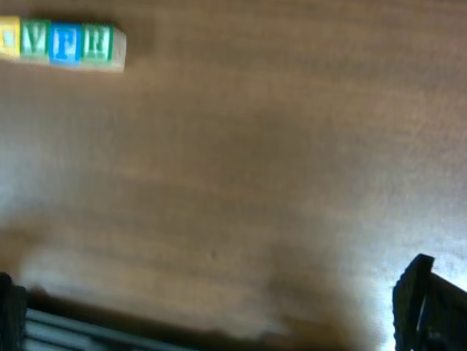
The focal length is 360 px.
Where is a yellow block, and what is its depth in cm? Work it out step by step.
Location: (6, 24)
Opposite edges: (5, 17), (5, 58)
Apparent size = 58 - 17 = 41 px
True size ~ 3.7 cm
Depth = focal length * true size / apparent size = 360 * 3.7 / 41 = 32.5 cm
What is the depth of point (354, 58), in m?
0.30
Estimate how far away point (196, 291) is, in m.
0.35
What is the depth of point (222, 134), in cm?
33.0
